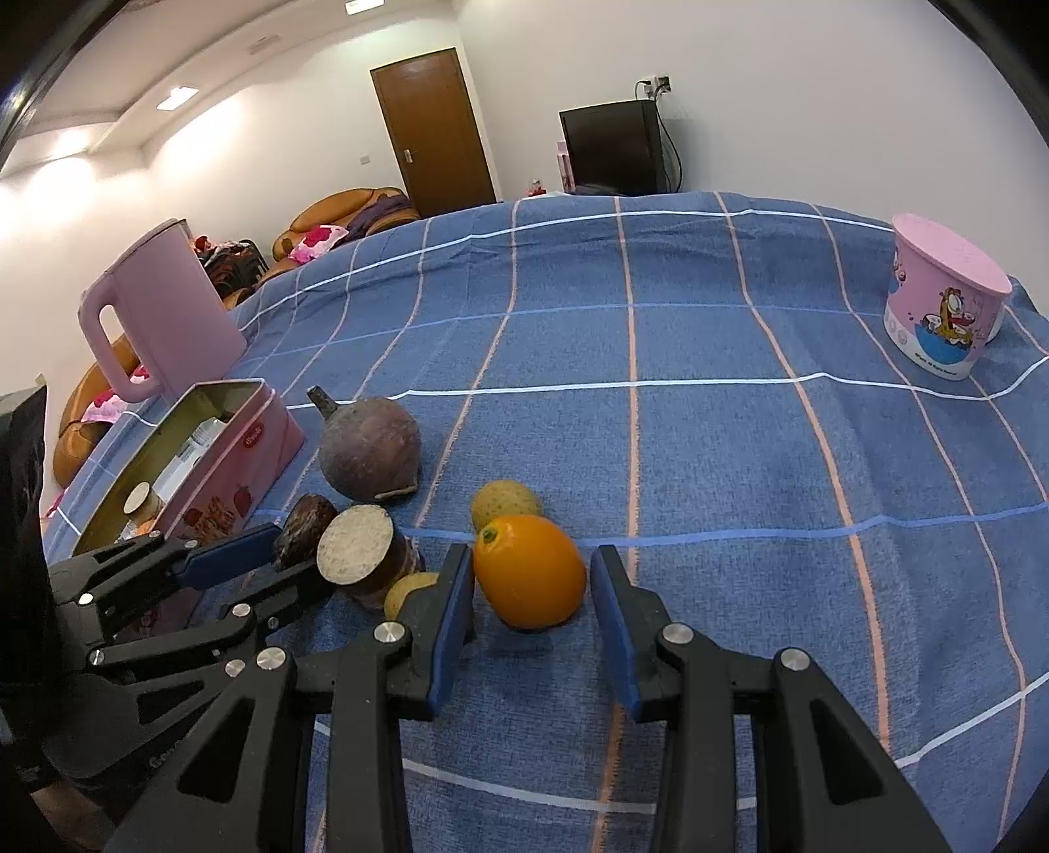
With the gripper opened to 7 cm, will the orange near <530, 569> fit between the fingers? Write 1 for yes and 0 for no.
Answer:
1
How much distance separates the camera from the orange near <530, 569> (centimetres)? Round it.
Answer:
I'd say 11 cm.
